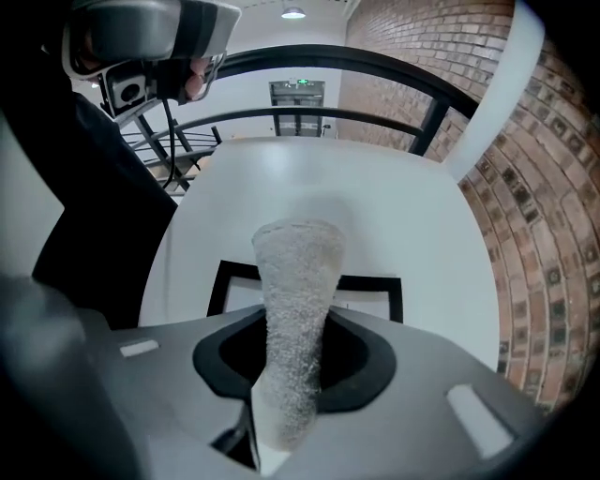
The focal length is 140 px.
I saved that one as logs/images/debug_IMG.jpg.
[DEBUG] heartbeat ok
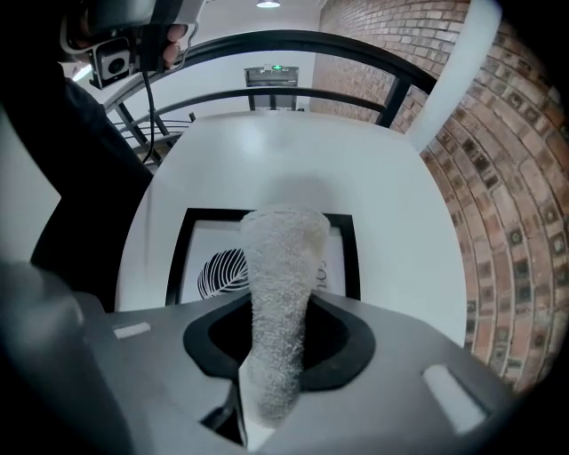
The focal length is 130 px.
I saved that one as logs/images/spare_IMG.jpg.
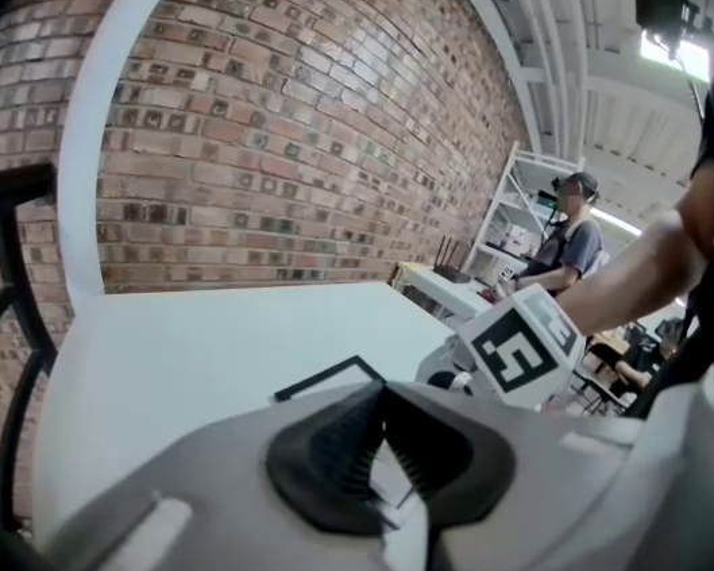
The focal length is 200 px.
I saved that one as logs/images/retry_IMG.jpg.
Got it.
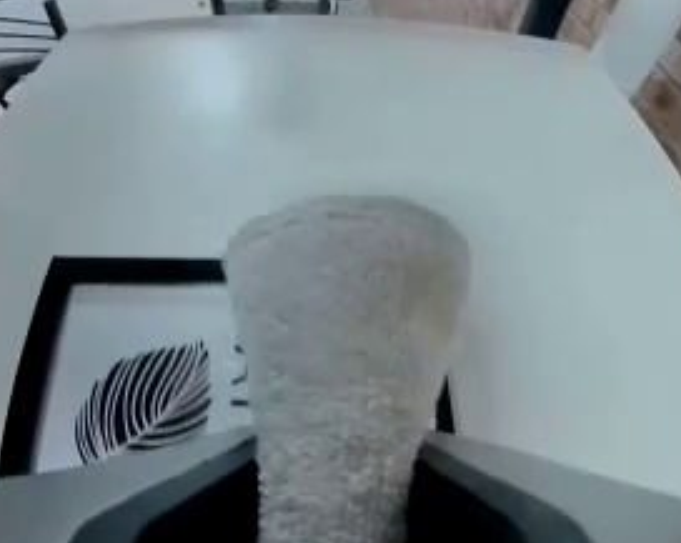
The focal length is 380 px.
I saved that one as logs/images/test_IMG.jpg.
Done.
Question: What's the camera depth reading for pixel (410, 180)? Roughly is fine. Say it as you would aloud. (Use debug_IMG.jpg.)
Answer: twenty-two centimetres

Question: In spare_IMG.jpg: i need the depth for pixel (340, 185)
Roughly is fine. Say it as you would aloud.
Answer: eighteen centimetres

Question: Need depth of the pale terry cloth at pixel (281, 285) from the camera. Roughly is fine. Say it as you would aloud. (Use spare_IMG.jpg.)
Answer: nine centimetres

